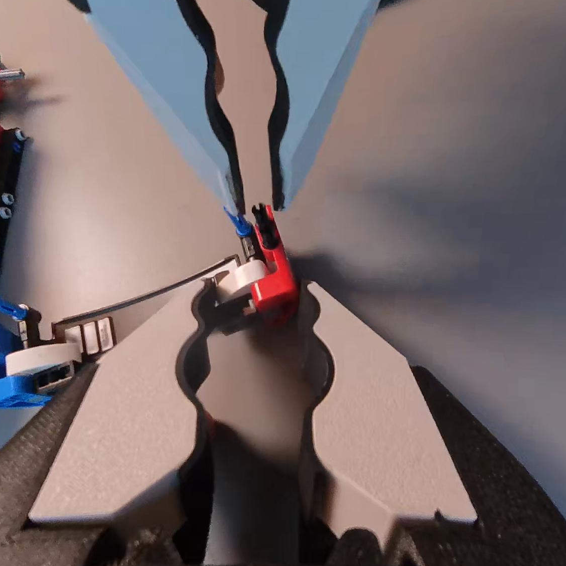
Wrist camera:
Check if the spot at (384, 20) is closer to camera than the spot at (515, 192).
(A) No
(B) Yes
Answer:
(A)
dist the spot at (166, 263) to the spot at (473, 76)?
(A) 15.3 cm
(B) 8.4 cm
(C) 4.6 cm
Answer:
(A)
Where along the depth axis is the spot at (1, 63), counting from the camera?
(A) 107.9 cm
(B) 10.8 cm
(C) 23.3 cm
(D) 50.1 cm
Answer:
(C)
